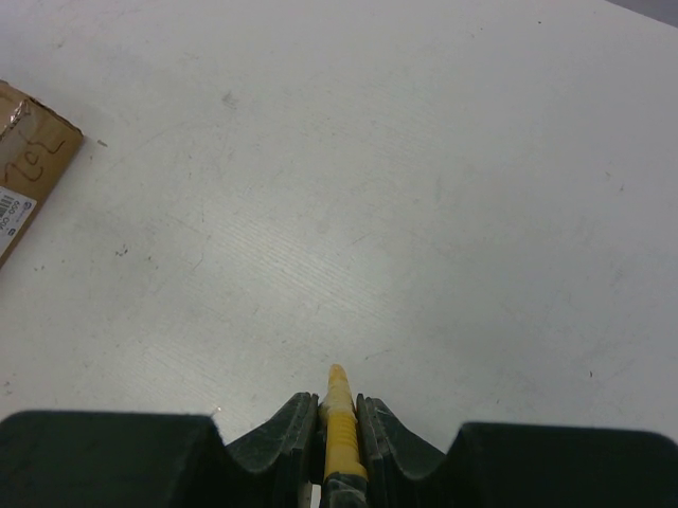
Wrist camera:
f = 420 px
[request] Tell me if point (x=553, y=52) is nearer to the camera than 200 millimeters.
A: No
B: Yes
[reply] A
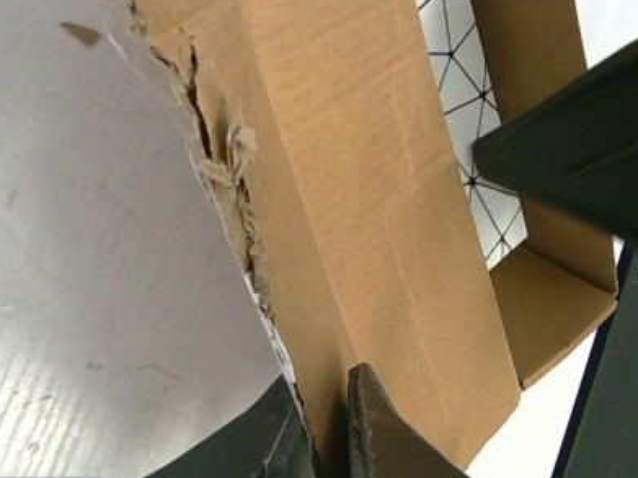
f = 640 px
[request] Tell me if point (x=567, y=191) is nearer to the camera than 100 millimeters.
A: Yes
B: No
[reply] B
